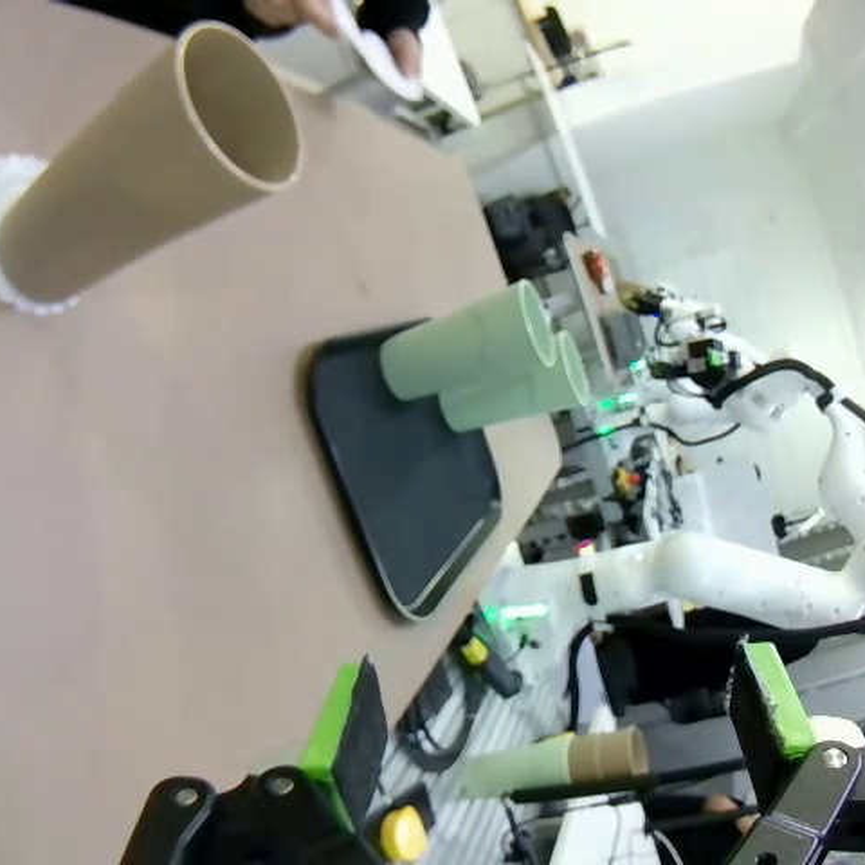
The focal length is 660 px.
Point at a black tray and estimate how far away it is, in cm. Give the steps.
Pixel: (420, 491)
Endpoints: (361, 334), (455, 580)
Span in the image = √((455 − 361)² + (580 − 334)²) = 263 px
True span ≈ 26.1 cm
Depth = focal length × true span ÷ span in the image = 660 × 26.1 ÷ 263 = 65.5 cm
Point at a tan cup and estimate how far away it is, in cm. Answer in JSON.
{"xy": [199, 136], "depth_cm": 20.8}
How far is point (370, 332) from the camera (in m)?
0.606
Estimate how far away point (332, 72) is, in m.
2.401
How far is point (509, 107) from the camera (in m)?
3.715
